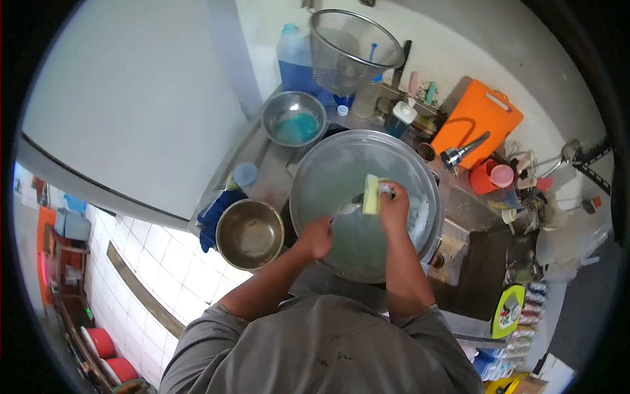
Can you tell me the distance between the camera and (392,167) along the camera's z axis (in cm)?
66.4

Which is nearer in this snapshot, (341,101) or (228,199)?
(228,199)

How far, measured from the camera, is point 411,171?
642 millimetres

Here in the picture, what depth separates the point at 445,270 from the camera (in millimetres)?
864

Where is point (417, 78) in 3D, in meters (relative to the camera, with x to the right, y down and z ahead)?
(0.315, -0.394, 0.520)

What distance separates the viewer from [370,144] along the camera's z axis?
66.3 centimetres

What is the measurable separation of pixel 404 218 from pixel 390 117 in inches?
16.08

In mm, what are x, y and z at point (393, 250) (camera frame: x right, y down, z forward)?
(163, 118, 422)

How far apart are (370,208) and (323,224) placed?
4.95 inches

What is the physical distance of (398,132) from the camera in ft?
2.241

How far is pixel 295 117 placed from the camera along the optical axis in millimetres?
668

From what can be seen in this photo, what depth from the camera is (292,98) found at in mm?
604

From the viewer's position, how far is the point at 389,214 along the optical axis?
44.6cm

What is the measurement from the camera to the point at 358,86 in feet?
2.007

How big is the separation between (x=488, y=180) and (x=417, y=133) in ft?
1.092

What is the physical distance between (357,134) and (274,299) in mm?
549

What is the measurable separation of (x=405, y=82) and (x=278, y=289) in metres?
0.712

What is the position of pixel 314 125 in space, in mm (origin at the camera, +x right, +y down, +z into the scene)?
(-24, -250, 660)

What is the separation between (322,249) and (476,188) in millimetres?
663
